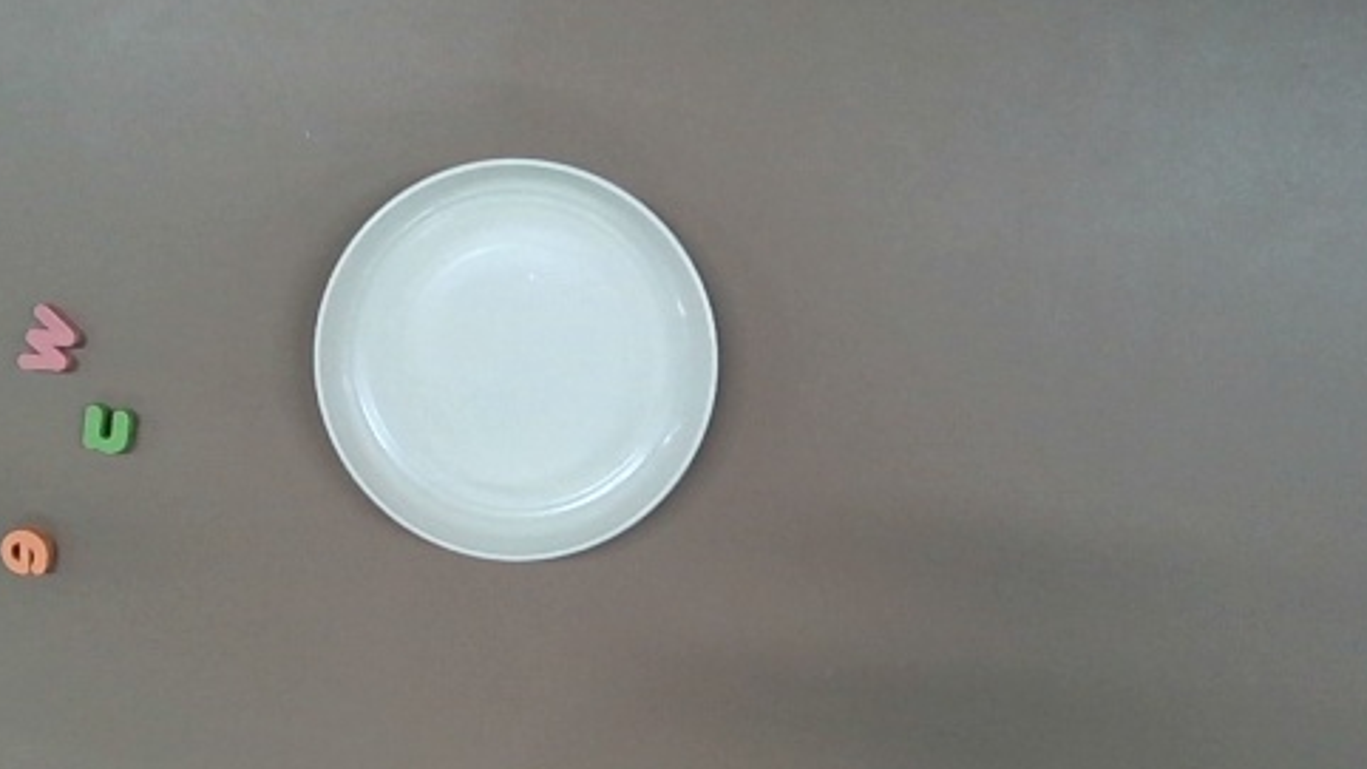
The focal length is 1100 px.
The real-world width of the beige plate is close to 0.201 m.
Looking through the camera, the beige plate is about 0.559 m away.
